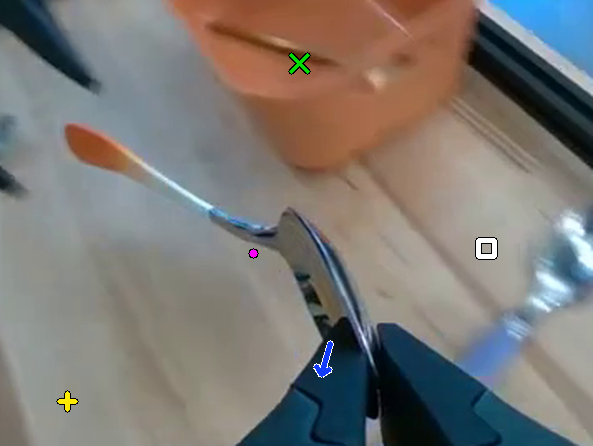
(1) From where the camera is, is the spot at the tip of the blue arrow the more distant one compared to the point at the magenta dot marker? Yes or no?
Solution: no
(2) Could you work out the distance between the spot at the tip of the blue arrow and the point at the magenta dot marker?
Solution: 8.8 in
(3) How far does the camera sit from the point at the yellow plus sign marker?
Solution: 10.9 in
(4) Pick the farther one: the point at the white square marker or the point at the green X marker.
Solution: the point at the green X marker
